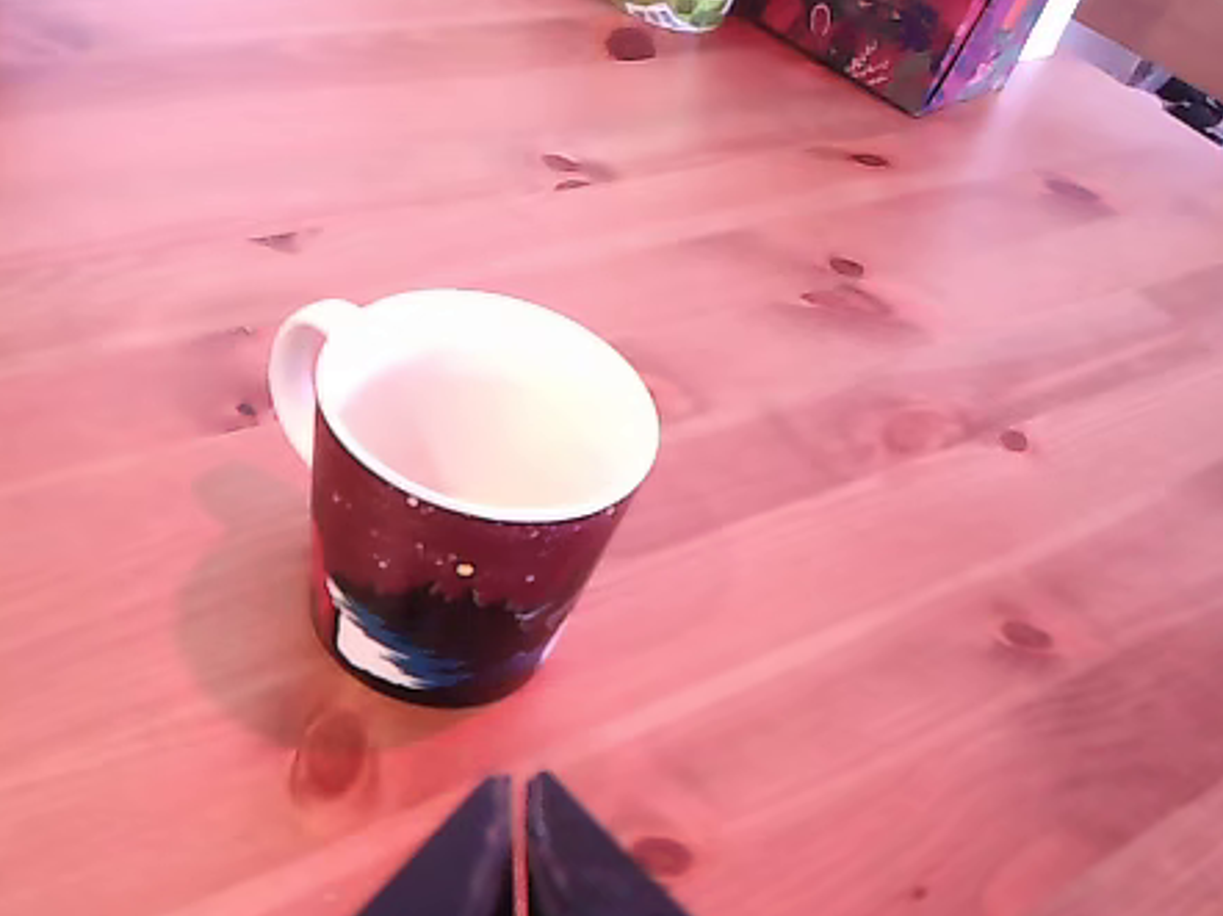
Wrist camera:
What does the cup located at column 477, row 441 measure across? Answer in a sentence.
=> It's about 8.2 cm across.
